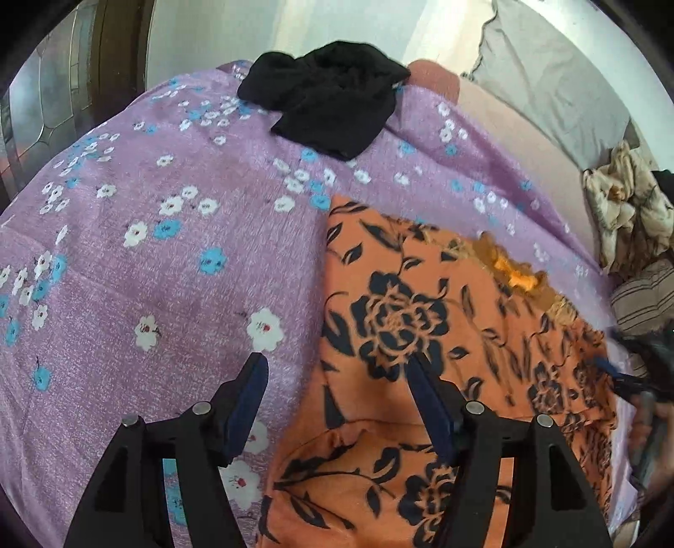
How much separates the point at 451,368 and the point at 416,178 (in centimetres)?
27.4

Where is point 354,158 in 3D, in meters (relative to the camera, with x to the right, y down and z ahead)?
(0.024, -0.168, 0.303)

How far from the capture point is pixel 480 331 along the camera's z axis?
16.6 cm

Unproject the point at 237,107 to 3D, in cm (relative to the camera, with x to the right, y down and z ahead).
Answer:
(-15.2, -28.2, 30.9)

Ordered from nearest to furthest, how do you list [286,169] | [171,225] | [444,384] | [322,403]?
1. [444,384]
2. [322,403]
3. [171,225]
4. [286,169]

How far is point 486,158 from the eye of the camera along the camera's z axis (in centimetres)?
37.7

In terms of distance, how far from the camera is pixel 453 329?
6.21 inches

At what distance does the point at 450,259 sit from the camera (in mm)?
206

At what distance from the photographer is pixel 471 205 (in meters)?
0.33

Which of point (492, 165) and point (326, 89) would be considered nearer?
point (326, 89)

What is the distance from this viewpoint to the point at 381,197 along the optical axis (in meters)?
0.27

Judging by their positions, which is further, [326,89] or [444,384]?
[326,89]

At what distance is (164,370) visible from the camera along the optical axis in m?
0.11

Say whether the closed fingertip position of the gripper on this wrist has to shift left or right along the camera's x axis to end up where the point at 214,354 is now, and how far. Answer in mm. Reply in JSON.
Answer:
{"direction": "left", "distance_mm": 66}

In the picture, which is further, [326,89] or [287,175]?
[326,89]

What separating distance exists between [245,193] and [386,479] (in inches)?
9.35

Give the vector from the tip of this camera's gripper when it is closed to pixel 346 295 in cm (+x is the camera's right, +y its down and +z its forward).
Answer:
(0.6, -3.1, 1.9)

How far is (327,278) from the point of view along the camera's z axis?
0.16m

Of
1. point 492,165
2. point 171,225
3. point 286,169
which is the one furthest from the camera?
point 492,165

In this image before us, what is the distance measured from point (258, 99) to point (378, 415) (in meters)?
0.42

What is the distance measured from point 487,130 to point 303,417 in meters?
0.52

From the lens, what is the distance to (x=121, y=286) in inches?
4.99

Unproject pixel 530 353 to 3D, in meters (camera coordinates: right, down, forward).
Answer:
(0.171, 0.056, 0.174)

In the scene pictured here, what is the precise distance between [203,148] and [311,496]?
0.33m

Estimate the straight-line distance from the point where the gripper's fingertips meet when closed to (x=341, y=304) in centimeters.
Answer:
3.0

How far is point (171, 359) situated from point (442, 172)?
0.42m

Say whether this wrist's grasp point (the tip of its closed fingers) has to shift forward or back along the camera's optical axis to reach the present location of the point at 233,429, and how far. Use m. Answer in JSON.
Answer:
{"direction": "back", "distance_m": 0.061}
